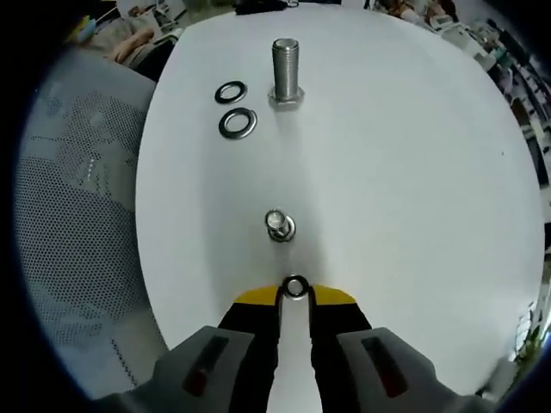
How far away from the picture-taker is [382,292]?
0.129 m

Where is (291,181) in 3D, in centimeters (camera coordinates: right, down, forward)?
(0.3, -2.0, 14.4)

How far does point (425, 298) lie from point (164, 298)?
0.831 feet

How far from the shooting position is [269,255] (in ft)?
0.442

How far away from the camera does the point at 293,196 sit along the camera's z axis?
0.142 m

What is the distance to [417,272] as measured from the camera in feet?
0.430

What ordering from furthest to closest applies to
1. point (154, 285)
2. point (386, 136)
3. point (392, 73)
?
point (392, 73) > point (386, 136) > point (154, 285)

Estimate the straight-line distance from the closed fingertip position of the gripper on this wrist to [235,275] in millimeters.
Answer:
52

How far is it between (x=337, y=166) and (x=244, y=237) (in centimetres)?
9.5

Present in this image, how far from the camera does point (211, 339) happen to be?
51mm

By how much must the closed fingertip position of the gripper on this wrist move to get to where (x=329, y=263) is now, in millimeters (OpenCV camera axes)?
(21, -12, 6)

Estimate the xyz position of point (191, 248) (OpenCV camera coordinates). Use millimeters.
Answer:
(-80, 34, 135)

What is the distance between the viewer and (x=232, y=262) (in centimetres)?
13.3

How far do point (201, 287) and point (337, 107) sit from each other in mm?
208

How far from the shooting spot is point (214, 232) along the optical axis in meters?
0.137

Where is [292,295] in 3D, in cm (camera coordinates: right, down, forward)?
(0.3, 6.6, 12.6)

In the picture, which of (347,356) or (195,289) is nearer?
(347,356)

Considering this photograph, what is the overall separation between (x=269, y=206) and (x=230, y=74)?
0.171 m

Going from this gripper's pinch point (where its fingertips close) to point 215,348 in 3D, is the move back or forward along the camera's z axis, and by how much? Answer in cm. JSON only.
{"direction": "back", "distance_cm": 8.1}

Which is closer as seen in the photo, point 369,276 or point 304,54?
point 369,276

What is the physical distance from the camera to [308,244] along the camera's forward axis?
0.447 ft

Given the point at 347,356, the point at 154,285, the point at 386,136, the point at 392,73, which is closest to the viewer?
the point at 347,356

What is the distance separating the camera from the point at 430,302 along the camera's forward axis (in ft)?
0.410

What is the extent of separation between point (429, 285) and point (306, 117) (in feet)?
0.672

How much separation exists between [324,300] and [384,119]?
18.0 centimetres

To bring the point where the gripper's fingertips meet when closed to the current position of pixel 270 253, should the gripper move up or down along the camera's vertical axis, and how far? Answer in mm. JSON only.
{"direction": "up", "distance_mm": 20}

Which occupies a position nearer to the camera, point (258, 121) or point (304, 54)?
point (258, 121)
